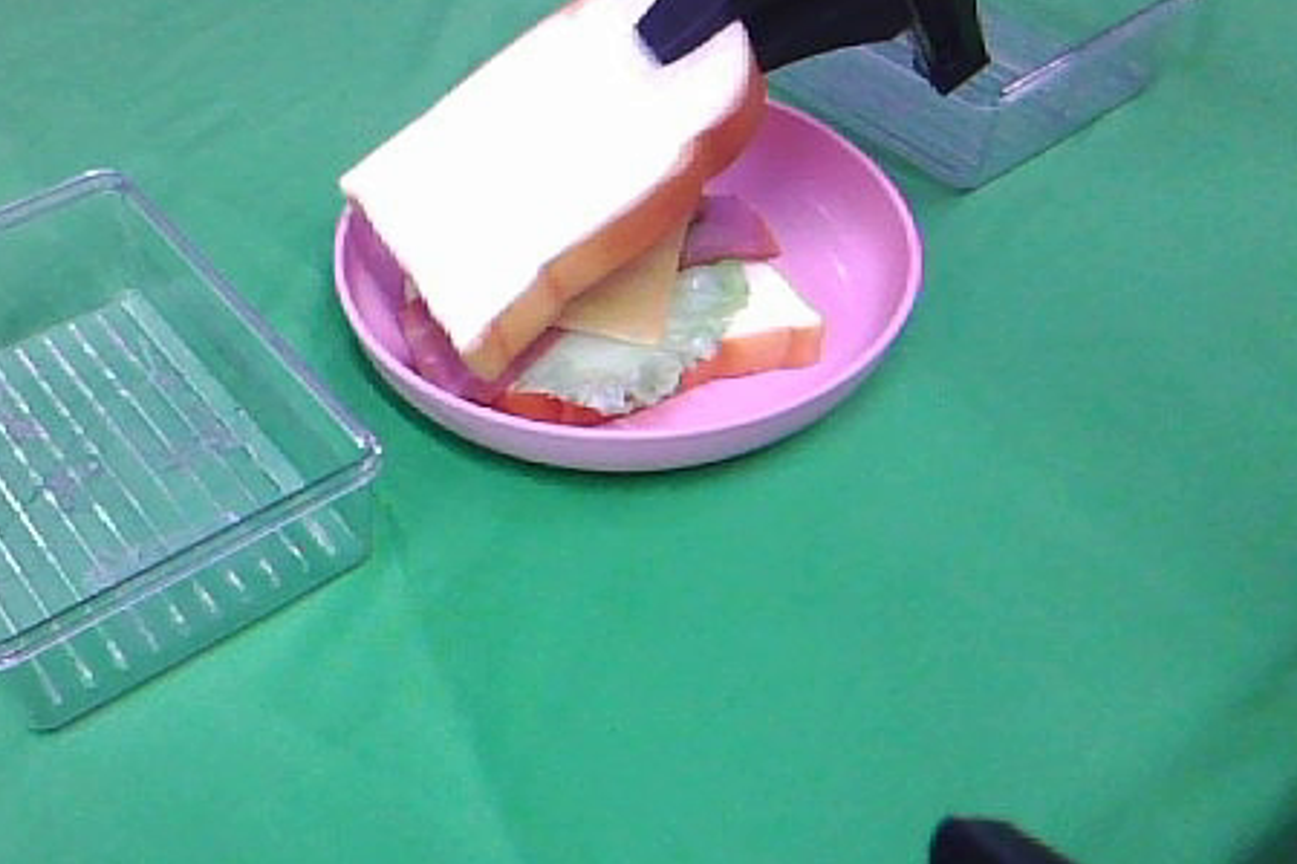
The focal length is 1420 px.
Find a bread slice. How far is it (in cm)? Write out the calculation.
Location: (570, 151)
Endpoints: (415, 279), (736, 24)
Size in pixels = √((736 − 415)² + (279 − 24)²) = 410 px
Physical size ≈ 12.7 cm
Depth = focal length × physical size ÷ size in pixels = 1420 × 12.7 ÷ 410 = 44.0 cm
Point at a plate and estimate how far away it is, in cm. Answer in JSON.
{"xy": [833, 209], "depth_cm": 54.9}
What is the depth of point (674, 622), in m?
0.445
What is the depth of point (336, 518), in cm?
44.2
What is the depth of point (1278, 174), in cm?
57.5
